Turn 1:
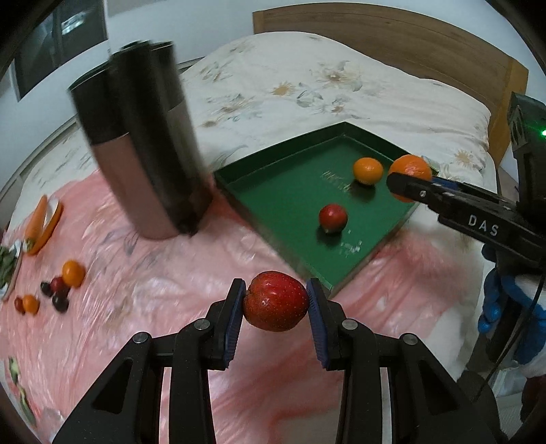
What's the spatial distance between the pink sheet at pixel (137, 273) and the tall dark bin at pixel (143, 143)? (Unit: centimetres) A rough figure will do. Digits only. 16
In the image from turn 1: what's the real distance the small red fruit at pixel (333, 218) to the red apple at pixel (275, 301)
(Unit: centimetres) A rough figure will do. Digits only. 14
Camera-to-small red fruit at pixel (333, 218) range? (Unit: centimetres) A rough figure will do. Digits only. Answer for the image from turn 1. 22
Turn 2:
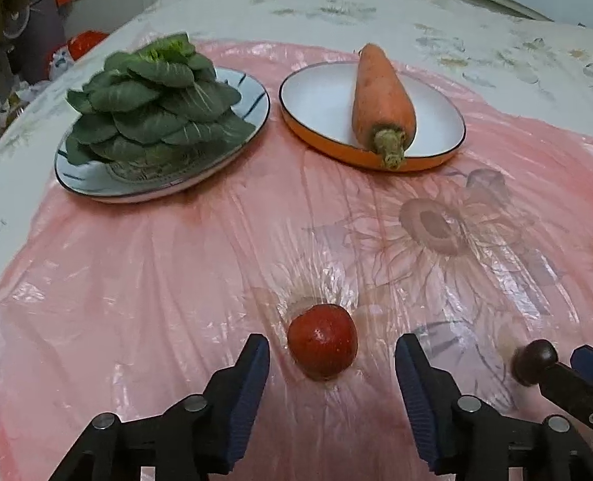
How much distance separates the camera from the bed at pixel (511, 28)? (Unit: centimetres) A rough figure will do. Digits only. 71
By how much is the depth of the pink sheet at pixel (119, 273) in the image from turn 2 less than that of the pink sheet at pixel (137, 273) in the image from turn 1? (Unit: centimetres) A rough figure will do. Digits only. 5
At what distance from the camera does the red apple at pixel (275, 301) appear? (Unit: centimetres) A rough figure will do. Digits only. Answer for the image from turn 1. 10
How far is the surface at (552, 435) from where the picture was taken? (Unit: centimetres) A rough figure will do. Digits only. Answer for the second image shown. 5
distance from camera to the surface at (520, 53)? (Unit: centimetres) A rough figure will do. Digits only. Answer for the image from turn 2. 55
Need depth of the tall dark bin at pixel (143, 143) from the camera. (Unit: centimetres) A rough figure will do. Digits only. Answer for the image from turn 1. 12
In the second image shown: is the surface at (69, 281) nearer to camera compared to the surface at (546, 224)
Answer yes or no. Yes.
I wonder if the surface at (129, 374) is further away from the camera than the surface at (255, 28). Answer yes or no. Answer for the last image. No.
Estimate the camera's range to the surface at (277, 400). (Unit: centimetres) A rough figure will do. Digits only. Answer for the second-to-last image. 12
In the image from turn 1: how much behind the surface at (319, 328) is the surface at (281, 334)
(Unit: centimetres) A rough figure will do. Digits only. 8
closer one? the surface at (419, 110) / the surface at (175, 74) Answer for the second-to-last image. surface at (175, 74)
